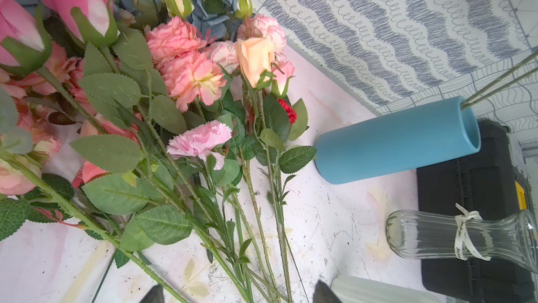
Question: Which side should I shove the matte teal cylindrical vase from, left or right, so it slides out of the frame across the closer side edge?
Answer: Left

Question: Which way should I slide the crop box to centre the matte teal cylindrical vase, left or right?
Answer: Right

